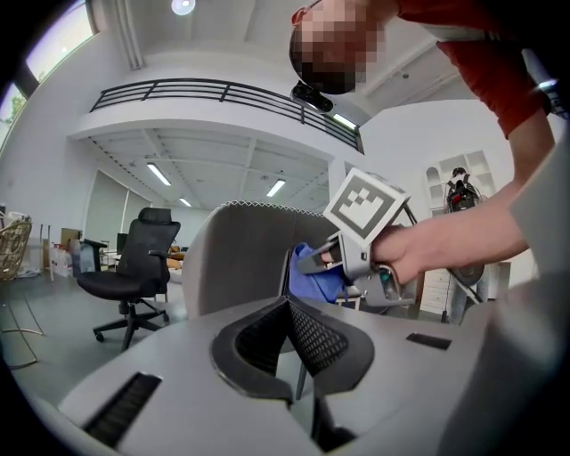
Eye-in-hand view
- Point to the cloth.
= (314,280)
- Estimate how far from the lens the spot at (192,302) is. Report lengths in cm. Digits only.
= 22.6
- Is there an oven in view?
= no
